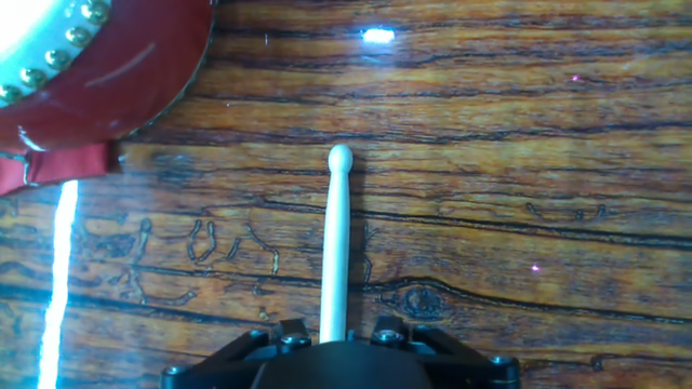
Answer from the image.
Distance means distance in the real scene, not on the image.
- distance from the point at column 316, row 43 to the point at column 549, row 265: 8in
- the point at column 316, row 43 camera range: 12in
- the point at column 393, row 269 distance to camera: 12in
- the point at column 668, row 286 z-depth: 11in
- the point at column 456, row 226 distance from lens: 11in
- lens-to-point at column 519, row 216 distance: 11in
- the point at column 533, row 54 depth estimate: 11in
